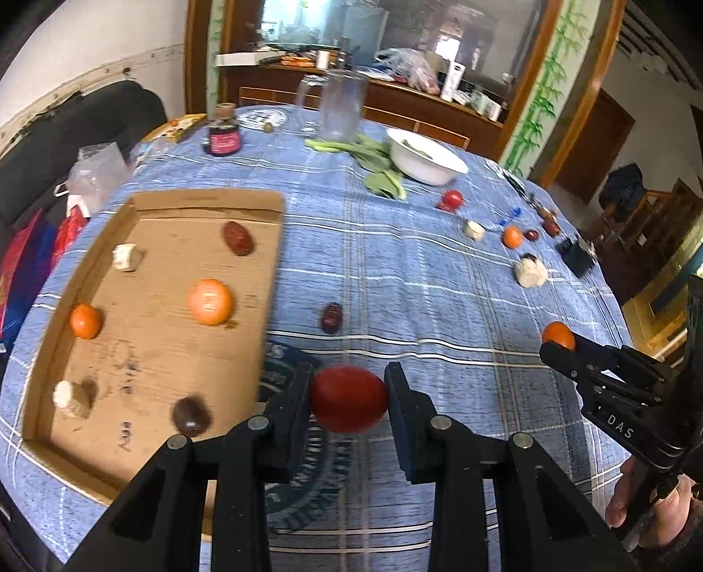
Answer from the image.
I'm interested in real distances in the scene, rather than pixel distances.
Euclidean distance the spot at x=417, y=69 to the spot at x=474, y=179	60 cm
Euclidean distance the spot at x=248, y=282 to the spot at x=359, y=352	12 cm
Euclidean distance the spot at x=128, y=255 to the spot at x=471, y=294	36 cm
